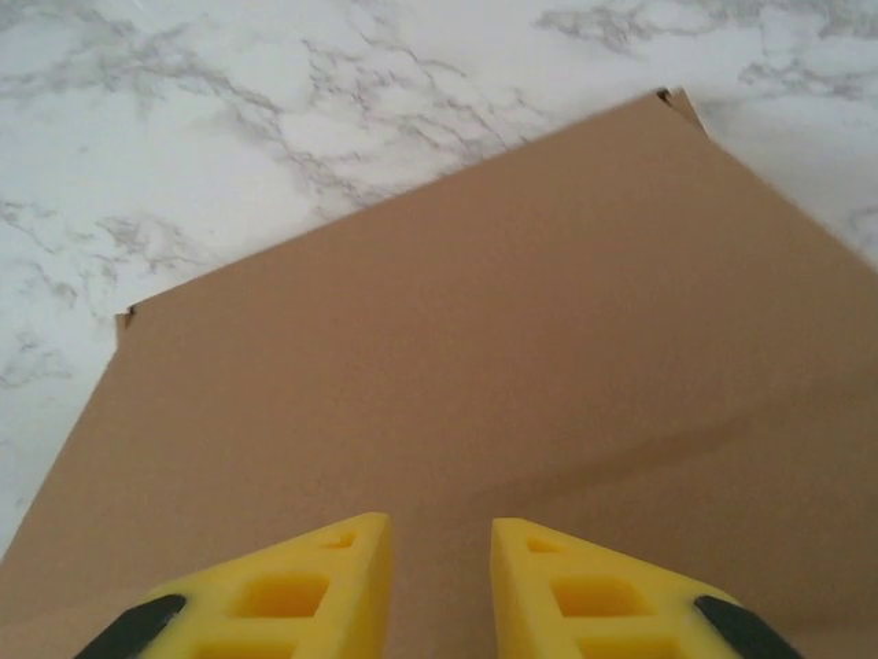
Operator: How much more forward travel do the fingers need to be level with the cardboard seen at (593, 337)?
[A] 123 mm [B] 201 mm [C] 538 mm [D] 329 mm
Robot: A
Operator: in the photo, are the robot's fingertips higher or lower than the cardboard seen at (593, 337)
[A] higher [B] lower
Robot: B
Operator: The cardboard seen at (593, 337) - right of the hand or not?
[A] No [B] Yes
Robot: B
